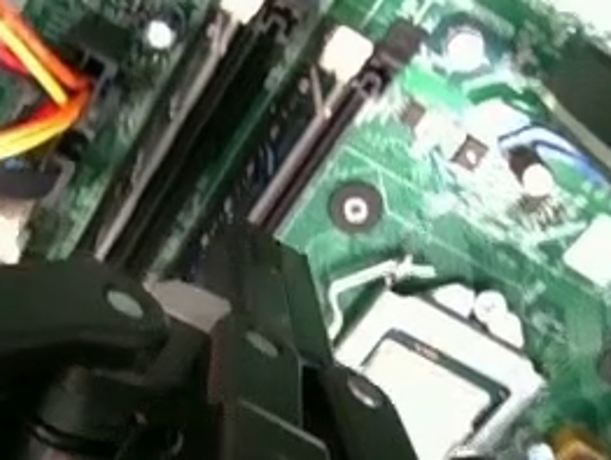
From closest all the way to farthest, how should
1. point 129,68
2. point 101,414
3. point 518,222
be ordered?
point 101,414
point 129,68
point 518,222

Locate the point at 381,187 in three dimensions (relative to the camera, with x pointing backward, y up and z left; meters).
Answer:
(-0.203, 0.009, -0.016)

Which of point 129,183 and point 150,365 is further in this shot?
point 129,183

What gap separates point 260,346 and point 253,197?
7.2 cm

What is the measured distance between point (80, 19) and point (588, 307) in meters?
0.128

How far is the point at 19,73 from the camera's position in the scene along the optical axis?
153mm

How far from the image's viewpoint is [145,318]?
0.379 ft

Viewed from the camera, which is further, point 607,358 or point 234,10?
point 607,358

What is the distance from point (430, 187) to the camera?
20.4cm

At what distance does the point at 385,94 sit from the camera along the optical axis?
19.5 centimetres

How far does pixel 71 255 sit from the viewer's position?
0.202m

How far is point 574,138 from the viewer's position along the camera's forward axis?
0.523 feet

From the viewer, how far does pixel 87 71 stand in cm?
16.7

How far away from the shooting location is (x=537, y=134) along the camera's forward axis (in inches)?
7.84

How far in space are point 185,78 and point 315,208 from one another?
0.142 ft

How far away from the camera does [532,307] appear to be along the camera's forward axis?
217 mm

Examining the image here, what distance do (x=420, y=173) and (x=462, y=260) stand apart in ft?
0.076

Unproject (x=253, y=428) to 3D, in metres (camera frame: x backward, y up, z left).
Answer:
(-0.097, -0.021, 0.006)

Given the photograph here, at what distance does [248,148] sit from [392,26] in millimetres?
39

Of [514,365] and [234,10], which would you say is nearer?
[234,10]

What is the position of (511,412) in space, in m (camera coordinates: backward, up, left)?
(-0.223, -0.043, -0.048)

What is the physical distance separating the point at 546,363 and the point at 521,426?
0.057 feet

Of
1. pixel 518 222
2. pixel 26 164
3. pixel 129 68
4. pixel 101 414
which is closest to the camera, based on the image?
pixel 101 414
